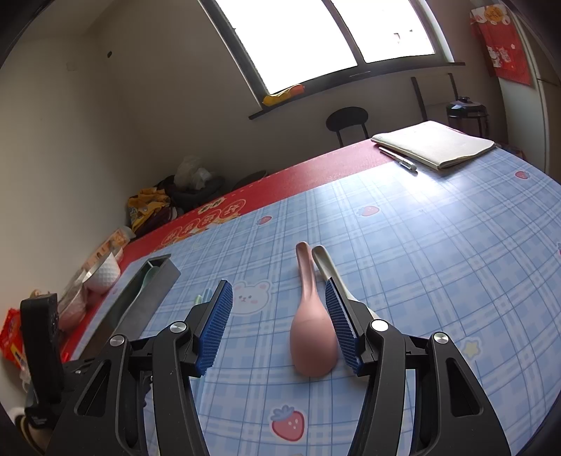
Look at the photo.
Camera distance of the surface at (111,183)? ~94.8cm
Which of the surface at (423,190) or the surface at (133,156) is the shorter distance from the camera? the surface at (423,190)
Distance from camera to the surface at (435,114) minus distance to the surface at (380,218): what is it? ~70.8cm
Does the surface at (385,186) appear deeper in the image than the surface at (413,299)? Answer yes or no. yes
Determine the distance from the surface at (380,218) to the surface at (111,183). ~130.5cm
